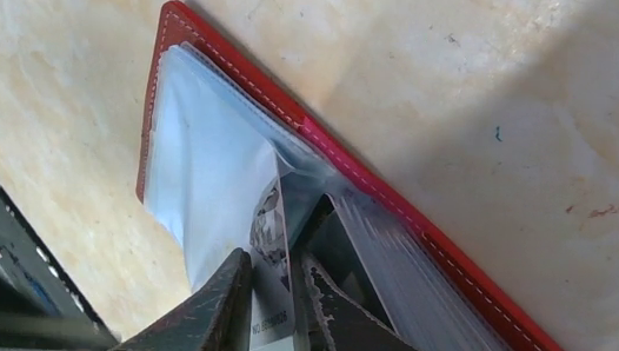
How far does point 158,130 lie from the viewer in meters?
0.18

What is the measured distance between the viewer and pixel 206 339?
8.0 cm

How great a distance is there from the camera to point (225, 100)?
14.8 cm

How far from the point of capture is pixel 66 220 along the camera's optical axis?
12.33 inches

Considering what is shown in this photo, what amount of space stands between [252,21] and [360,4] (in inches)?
1.44

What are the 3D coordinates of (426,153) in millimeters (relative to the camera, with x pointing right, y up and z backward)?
(28, 5, -123)

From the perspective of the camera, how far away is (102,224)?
27.5cm

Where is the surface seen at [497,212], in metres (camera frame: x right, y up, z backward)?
(0.043, -0.008, -0.118)

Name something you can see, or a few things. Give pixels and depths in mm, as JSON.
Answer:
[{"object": "thin pale-printed credit card", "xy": [270, 220], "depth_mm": 141}]

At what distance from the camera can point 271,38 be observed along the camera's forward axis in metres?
0.14

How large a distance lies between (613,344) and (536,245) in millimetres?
27

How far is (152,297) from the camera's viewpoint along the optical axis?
27.4cm

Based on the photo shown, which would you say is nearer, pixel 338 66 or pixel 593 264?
pixel 593 264

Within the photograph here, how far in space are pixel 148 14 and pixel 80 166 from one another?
124 mm

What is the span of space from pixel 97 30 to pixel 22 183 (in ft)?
0.63

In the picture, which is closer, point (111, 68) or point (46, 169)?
point (111, 68)

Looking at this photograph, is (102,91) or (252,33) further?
(102,91)

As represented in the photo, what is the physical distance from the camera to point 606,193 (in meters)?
0.10
